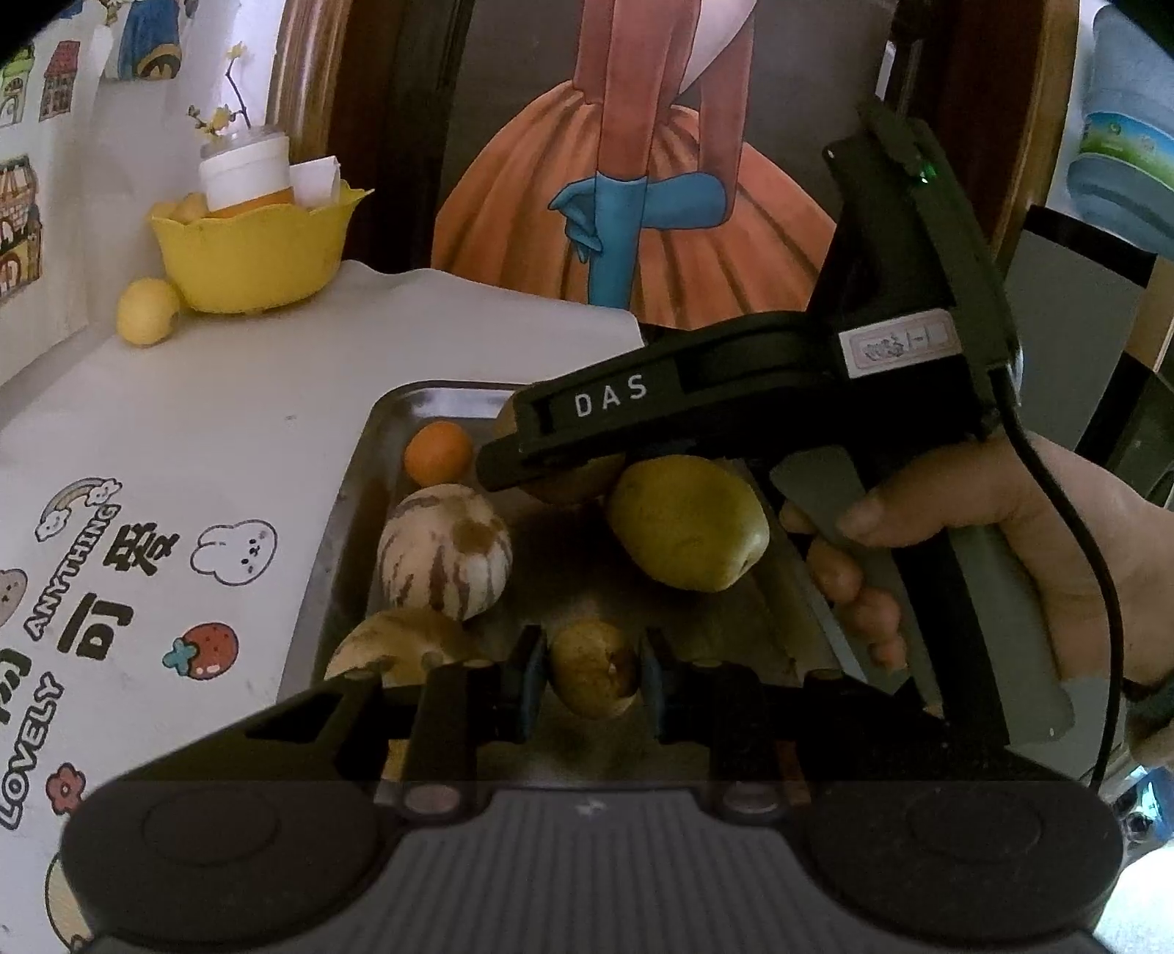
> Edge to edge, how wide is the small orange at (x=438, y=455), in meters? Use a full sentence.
Measured across, the small orange at (x=438, y=455) comes to 0.033 m.
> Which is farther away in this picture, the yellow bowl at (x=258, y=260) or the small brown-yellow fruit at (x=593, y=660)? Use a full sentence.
From the camera's viewpoint, the farther of the yellow bowl at (x=258, y=260) and the small brown-yellow fruit at (x=593, y=660) is the yellow bowl.
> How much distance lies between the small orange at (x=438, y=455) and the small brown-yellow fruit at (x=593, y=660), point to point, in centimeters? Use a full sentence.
A string stretched from the small orange at (x=438, y=455) to the small brown-yellow fruit at (x=593, y=660) would measure 14.4 cm.
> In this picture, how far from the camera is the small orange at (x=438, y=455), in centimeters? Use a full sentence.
The small orange at (x=438, y=455) is at a depth of 24.1 cm.
